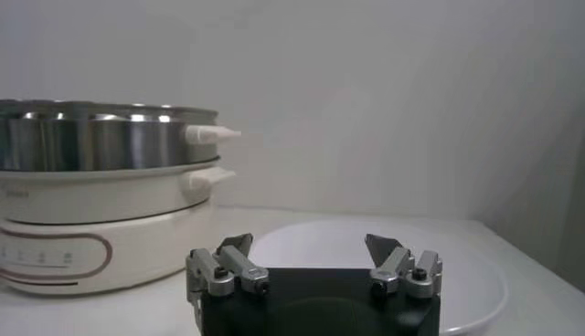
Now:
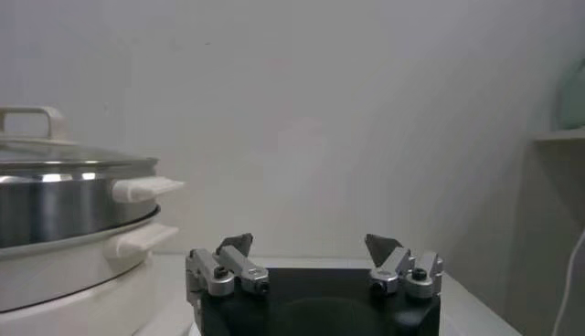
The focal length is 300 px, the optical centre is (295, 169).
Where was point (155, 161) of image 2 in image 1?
[216, 114]
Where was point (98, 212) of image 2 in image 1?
[173, 149]
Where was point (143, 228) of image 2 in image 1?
[209, 169]
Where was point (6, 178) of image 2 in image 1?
[105, 116]
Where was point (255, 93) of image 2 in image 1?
[302, 54]
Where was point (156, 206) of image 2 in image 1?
[217, 155]
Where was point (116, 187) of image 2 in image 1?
[188, 129]
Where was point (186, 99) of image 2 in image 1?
[237, 62]
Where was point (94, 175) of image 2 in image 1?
[169, 119]
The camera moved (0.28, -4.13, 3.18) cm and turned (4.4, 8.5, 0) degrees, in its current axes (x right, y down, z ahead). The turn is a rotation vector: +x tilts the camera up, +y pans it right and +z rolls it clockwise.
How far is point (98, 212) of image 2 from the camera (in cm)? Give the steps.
Same point in image 1: (173, 149)
Lens distortion: small
With the camera's turn undone = (173, 149) rotated by (-4.4, -8.5, 0) degrees = (118, 171)
Disparity in y = 171 - 212 = -41 px
Pixels from centre = 171 - 169 = 2 px
Depth = (focal length × move down - pixels from centre × move ahead) / disparity = (300 × (-4.13) - 2 × 3.18) / (-41) = (-1239 - 6.36) / (-41) = -1245.36 / (-41) = 30.4 cm
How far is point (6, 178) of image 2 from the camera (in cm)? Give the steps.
Same point in image 1: (105, 116)
Lens distortion: small
With the camera's turn undone = (105, 116) rotated by (-4.4, -8.5, 0) degrees = (38, 135)
Disparity in y = 135 - 178 = -43 px
Pixels from centre = 135 - 169 = -34 px
Depth = (focal length × move down - pixels from centre × move ahead) / disparity = (300 × (-4.13) - (-34) × 3.18) / (-43) = (-1239 - (-108.12)) / (-43) = -1130.88 / (-43) = 26.3 cm
